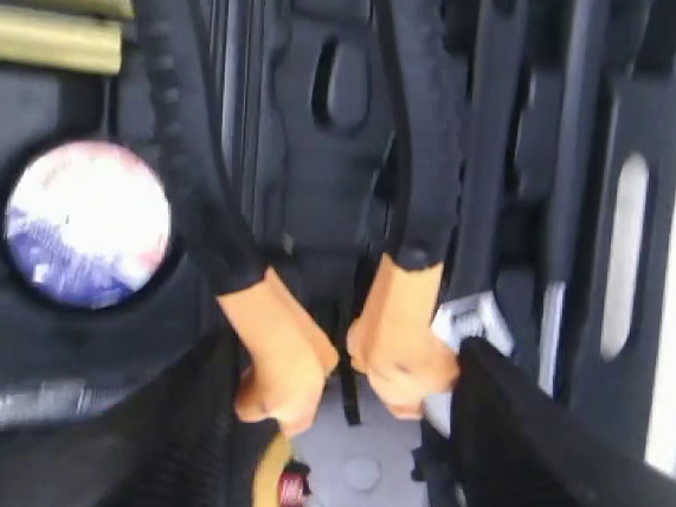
Is pixel (227,256) further away from the camera than pixel (120,481)? Write 1 for yes and 0 for no.
1
Straight-line distance, pixel (127,104) to pixel (96,327)? Round it. Tell me briefly.
The distance separating pixel (127,104) and pixel (96,327) is roughly 8 cm.
How far does the camera sit from pixel (127,104)? Round it. Answer in a sentence.
Seen from the camera, pixel (127,104) lies at a depth of 21 cm.
Pixel (481,461) — depth? Round it. Tell me briefly.
The picture puts pixel (481,461) at a depth of 10 cm.
distance from pixel (481,461) to pixel (227,256)? Round it. Tell me briefly.
distance from pixel (481,461) to pixel (227,256) is roughly 6 cm
How far is pixel (12,385) from where the picture was taken? Round it. Tell me briefly.
Pixel (12,385) has a depth from the camera of 20 cm.
